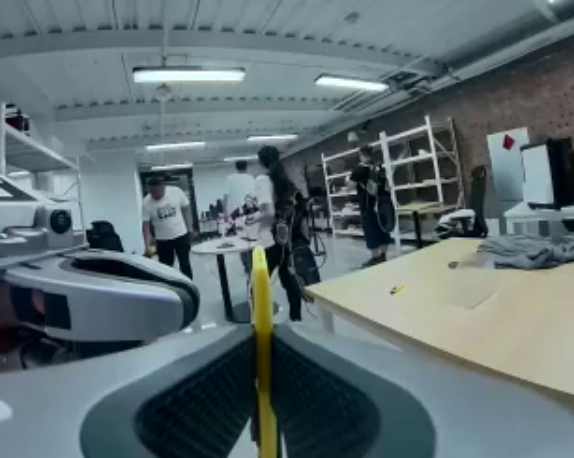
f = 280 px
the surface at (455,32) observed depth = 2.877m
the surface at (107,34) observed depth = 2.005m
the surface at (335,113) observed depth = 5.141m
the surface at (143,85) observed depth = 3.377m
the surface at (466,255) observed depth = 1.199m
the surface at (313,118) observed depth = 5.322m
